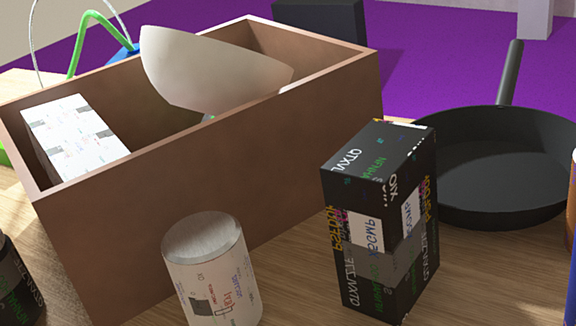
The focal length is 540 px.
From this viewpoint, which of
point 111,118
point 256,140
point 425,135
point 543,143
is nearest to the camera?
point 425,135

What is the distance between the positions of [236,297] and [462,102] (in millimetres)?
2526

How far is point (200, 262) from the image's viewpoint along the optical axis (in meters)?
0.461

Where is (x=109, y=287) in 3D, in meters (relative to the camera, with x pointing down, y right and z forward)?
(0.124, -0.178, 0.541)

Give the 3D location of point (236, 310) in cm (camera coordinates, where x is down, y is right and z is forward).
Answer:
(13.5, -4.8, 49.8)

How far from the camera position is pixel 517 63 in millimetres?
794

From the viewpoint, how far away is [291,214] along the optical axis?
0.646 meters

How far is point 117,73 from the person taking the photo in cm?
76.4

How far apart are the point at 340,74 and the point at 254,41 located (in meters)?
0.284

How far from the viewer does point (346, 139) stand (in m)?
0.653

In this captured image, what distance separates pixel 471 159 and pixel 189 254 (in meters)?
0.409

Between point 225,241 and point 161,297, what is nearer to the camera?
point 225,241

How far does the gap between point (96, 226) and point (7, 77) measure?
1067 mm

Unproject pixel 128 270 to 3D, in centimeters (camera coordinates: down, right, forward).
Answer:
(10.8, -16.1, 54.6)

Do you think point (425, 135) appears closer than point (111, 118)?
Yes

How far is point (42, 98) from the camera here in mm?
719

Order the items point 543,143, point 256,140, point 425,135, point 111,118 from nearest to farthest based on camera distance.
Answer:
point 425,135
point 256,140
point 543,143
point 111,118

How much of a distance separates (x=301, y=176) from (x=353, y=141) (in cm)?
16.4

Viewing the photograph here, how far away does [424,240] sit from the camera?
508 millimetres

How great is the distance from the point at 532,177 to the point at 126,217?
467 mm

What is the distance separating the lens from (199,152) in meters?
0.545

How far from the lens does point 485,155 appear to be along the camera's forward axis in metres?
0.706

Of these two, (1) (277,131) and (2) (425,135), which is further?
(1) (277,131)
